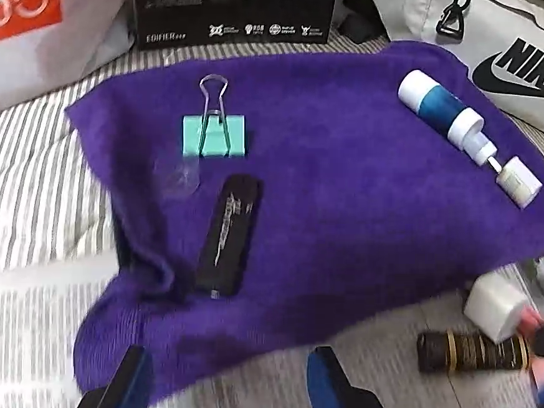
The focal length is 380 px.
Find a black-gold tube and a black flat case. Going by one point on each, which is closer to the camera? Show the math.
Black-gold tube: pixel (473, 352), depth ~ 17.2 cm
Black flat case: pixel (229, 242), depth ~ 20.1 cm
Comparison: 17.2 < 20.1
Answer: black-gold tube
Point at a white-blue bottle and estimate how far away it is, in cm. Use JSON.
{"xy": [463, 128], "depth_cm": 25.2}
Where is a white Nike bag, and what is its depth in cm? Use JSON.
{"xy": [515, 31], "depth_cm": 25.3}
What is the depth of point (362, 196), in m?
0.236
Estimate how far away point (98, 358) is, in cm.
14.6
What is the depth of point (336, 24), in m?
0.413
